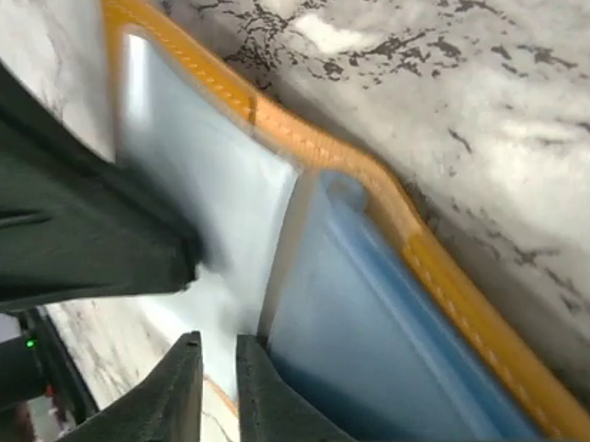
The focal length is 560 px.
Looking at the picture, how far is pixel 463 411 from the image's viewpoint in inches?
3.13

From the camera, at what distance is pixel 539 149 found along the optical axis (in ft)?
0.253

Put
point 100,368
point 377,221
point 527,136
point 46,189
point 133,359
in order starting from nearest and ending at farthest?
point 527,136 → point 377,221 → point 46,189 → point 133,359 → point 100,368

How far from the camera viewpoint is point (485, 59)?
81mm

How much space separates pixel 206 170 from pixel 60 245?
41 mm

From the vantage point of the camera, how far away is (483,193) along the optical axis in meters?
0.085

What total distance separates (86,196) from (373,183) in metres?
0.071

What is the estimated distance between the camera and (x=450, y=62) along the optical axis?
0.279ft

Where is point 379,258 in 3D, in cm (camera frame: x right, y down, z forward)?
(1.4, 0.6, 9.5)

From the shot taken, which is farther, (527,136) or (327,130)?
(327,130)

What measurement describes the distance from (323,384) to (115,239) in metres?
0.062

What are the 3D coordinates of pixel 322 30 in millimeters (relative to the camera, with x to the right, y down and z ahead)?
(5, -34, 106)

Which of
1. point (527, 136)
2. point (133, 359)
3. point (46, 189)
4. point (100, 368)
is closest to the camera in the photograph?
point (527, 136)

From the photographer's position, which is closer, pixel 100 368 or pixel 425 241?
pixel 425 241

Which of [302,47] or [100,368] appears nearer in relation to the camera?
[302,47]

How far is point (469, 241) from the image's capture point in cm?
8.9

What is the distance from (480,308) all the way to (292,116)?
52mm

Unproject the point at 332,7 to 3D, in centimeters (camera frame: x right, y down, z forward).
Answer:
(0.6, -3.7, 10.2)

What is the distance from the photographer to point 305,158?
0.112 metres

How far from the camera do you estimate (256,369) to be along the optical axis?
112 mm

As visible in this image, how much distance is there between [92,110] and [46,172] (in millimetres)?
105

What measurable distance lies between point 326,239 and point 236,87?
0.039 meters

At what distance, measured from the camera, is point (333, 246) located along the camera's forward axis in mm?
105
